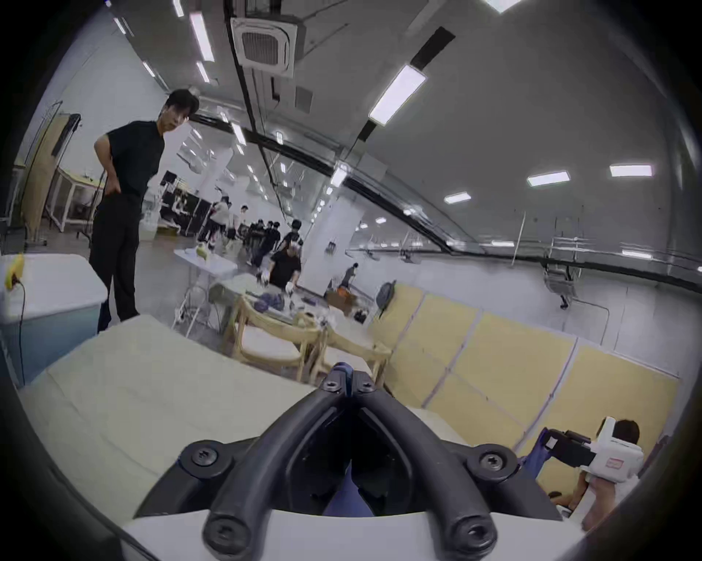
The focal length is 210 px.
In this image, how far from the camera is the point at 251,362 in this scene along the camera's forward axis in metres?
1.145

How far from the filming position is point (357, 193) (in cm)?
615.4

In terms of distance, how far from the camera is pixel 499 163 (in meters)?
3.743

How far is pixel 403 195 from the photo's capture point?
7.403 m

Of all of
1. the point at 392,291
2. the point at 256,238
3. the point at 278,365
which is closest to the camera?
the point at 278,365

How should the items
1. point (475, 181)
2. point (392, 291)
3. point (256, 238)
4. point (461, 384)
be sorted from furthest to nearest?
point (256, 238) > point (475, 181) > point (392, 291) > point (461, 384)

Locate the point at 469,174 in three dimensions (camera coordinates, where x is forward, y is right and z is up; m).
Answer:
(4.845, 3.411, 3.106)

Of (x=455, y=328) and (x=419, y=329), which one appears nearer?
(x=455, y=328)

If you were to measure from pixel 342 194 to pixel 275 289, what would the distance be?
16.397ft

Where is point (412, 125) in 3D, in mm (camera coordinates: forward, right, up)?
(4258, 1585, 4063)

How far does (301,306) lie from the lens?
241.2cm

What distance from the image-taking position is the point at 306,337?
1.215 meters

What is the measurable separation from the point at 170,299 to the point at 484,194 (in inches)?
303.42

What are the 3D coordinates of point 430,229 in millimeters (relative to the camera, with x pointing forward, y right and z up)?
(7313, 3002, 1980)

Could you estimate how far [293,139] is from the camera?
569.5 cm

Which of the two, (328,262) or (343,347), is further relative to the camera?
(328,262)

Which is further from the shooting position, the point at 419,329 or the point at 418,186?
the point at 418,186

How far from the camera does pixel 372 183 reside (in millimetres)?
6591

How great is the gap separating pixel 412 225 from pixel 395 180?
2006 mm

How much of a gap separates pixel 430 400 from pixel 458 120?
530.9 centimetres

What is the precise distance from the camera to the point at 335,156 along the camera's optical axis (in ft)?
18.932

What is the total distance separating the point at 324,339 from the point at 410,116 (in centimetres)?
542.8

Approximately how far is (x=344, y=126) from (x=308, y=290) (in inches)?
215.95
